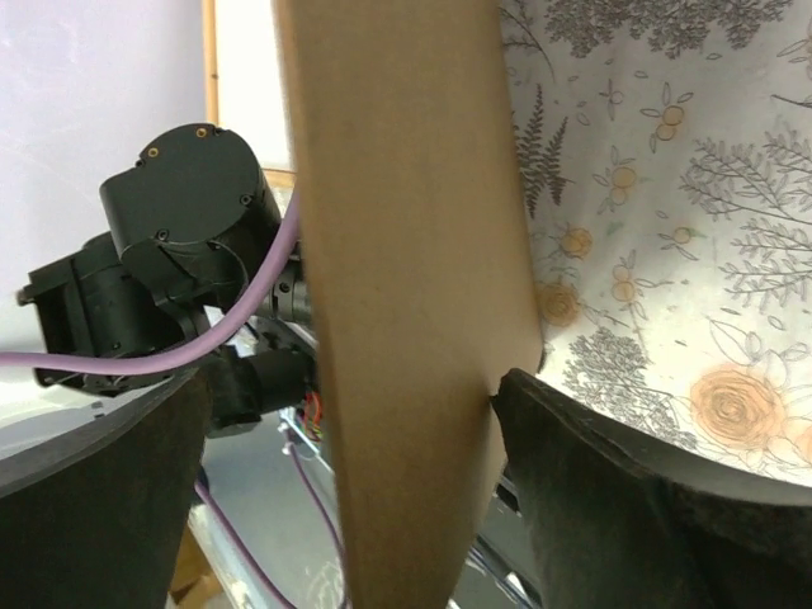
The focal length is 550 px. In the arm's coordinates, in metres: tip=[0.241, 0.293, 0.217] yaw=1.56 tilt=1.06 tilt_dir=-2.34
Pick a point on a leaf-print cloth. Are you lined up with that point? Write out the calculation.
Leaf-print cloth: at (703, 104)
Where the gripper would land if lowered vertically: (689, 287)
Error right in the picture ≈ -0.004 m
Error up in the picture ≈ 0.087 m
Picture right, in the arm's axes = (cos(yaw), sin(yaw)) = (cos(1.56), sin(1.56)) = (0.011, 1.000)
Picture up, in the arm's axes = (-sin(yaw), cos(yaw)) = (-1.000, 0.011)
Move = error right * picture right + error up * picture up = -0.004 * (0.011, 1.000) + 0.087 * (-1.000, 0.011) = (-0.087, -0.003) m
New position = tip + move = (0.241, 0.293) + (-0.087, -0.003) = (0.154, 0.290) m
Length of the move = sqrt((-0.087)^2 + (-0.003)^2) = 0.087 m
Lined up (within 0.02 m)? 0.087 >= 0.02, so no
